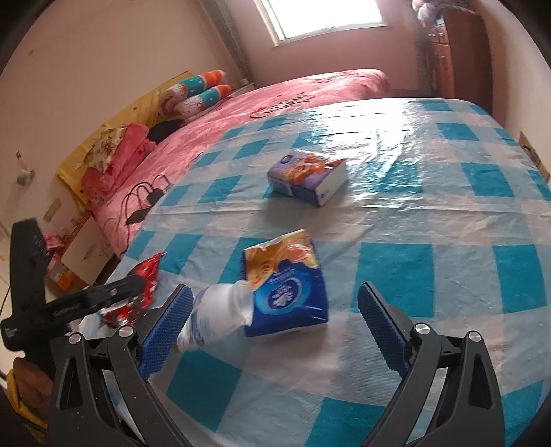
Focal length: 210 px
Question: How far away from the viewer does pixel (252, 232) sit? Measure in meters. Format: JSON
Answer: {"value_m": 0.206}

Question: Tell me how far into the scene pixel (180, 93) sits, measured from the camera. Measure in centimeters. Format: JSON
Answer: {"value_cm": 153.4}

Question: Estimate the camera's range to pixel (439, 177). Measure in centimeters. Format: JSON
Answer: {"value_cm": 16.0}

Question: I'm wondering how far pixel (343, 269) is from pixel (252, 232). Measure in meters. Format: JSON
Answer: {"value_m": 0.097}

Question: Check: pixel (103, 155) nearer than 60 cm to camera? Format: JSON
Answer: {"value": false}

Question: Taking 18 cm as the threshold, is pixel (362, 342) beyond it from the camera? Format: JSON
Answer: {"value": false}

